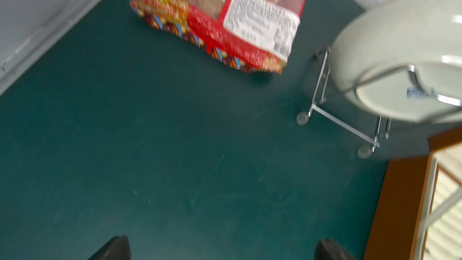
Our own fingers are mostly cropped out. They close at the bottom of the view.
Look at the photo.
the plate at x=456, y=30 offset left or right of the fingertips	Right by 7.0 inches.
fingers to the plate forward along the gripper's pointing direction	4.5 inches.
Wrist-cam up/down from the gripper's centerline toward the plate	Up.
